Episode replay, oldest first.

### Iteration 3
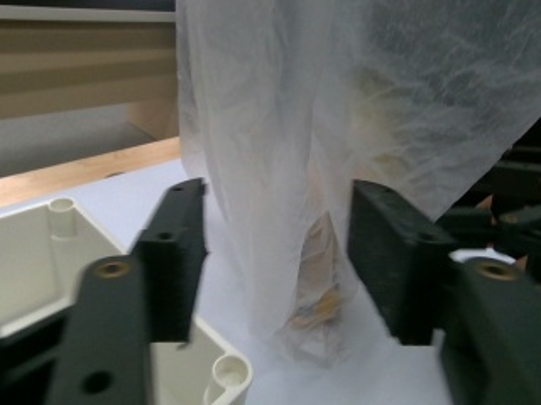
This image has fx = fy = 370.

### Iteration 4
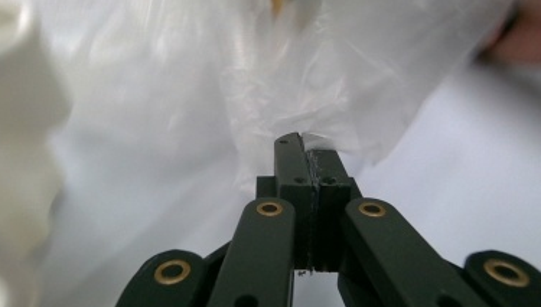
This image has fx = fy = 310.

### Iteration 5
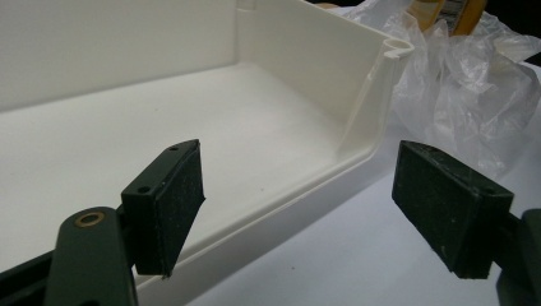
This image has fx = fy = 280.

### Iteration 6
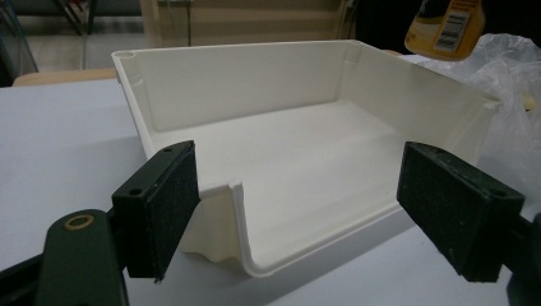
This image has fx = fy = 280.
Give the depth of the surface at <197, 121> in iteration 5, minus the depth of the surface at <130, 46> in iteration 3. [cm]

-127.4 cm

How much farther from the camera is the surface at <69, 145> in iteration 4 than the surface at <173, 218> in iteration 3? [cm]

5.2 cm

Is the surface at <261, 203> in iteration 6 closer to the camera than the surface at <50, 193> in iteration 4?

no

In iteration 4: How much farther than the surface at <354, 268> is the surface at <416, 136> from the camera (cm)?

9.7 cm

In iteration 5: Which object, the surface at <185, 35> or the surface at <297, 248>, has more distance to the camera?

the surface at <185, 35>

